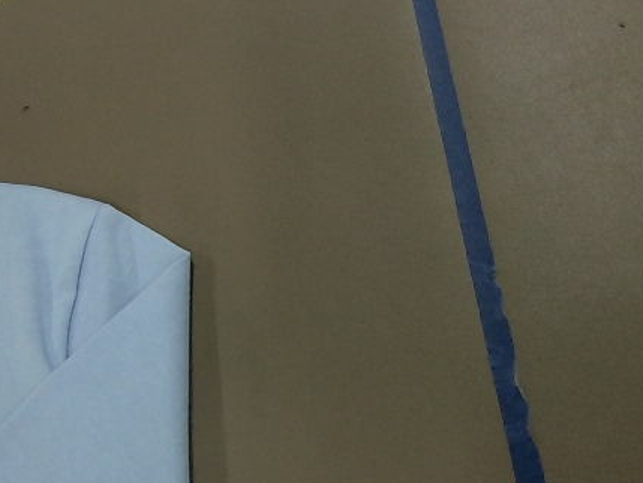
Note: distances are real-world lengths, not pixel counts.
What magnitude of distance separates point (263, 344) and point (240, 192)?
0.071 meters

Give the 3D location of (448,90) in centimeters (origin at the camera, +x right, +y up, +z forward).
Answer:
(5.5, 6.5, 29.7)

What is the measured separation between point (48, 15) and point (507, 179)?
0.271 metres

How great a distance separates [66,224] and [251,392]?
12.8 centimetres

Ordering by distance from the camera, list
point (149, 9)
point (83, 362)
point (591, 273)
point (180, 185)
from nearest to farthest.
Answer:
point (591, 273) < point (83, 362) < point (180, 185) < point (149, 9)

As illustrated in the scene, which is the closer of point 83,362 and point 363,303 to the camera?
point 363,303

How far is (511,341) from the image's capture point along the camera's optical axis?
256 mm

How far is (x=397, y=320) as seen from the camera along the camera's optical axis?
27.4 cm

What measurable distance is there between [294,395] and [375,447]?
3.9 cm

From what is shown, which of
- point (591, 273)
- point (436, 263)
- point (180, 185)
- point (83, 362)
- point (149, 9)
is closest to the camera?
point (591, 273)

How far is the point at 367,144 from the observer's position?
0.990 ft

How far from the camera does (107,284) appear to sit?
0.321 meters

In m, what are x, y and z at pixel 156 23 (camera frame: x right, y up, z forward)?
(-0.085, 0.112, 0.363)

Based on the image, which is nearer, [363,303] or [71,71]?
[363,303]

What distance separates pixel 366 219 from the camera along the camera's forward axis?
11.46 inches

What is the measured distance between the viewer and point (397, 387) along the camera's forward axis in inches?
10.45

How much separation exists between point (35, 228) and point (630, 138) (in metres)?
0.274

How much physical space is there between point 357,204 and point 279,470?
11.2 cm

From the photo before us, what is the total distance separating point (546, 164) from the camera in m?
0.272

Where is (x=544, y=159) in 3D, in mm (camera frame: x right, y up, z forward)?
(89, 33, 273)

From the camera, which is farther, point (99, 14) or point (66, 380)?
point (99, 14)

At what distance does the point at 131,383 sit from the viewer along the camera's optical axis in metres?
0.295

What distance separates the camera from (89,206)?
33.7cm
